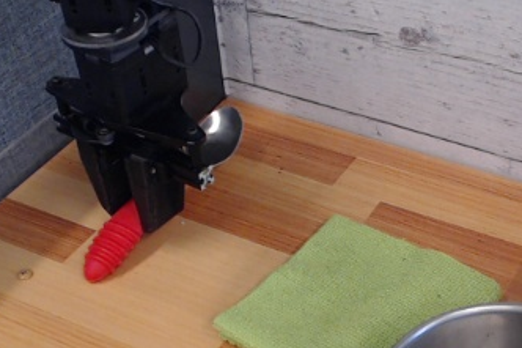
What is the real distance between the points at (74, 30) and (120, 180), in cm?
9.6
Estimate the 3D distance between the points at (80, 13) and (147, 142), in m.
0.069
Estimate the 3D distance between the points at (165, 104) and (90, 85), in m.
0.037
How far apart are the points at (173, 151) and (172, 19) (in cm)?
6.3
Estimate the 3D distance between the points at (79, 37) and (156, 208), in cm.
9.4
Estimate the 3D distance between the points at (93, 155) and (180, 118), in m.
0.055
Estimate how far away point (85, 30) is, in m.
0.435
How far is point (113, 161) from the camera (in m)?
0.502
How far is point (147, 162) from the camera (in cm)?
46.7
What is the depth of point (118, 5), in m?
0.427
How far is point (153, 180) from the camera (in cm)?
47.5
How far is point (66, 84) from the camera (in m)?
0.494
